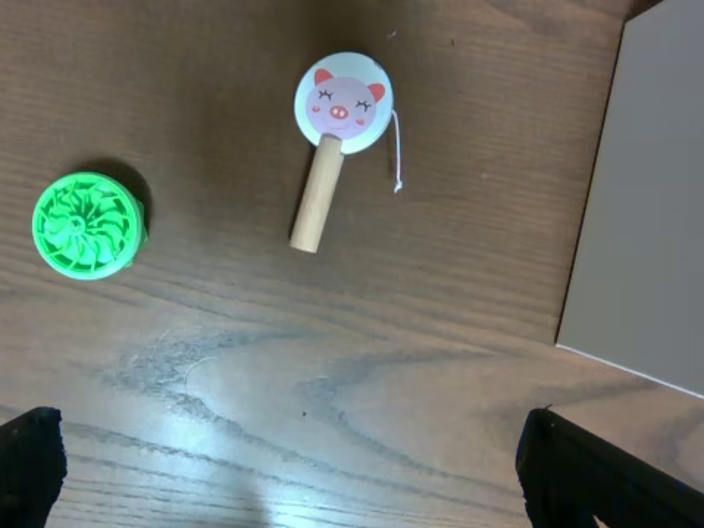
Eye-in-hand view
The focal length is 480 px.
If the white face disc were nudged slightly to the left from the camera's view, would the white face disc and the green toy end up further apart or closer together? closer together
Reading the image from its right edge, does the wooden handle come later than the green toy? no
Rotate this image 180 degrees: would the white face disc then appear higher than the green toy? no
